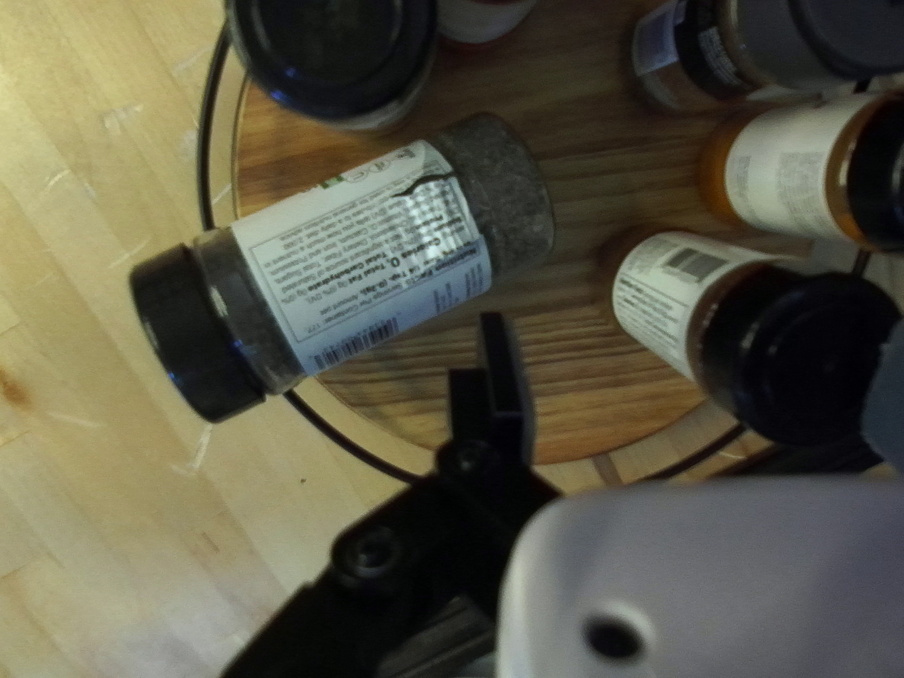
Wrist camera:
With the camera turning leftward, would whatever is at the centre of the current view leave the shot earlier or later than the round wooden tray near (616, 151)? Later.
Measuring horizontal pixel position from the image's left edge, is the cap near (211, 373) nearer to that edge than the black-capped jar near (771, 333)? Yes.
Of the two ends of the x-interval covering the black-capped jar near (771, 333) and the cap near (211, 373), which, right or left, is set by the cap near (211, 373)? Left.
